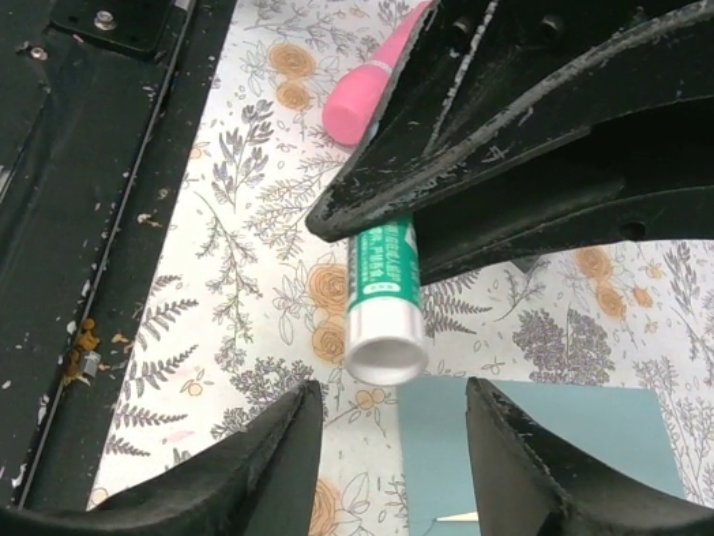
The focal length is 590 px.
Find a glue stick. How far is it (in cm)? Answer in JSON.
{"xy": [387, 358], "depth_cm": 13.8}
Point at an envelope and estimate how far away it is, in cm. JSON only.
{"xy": [604, 416], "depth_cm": 43.5}
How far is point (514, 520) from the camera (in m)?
0.090
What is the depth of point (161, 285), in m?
0.357
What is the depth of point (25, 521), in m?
0.038
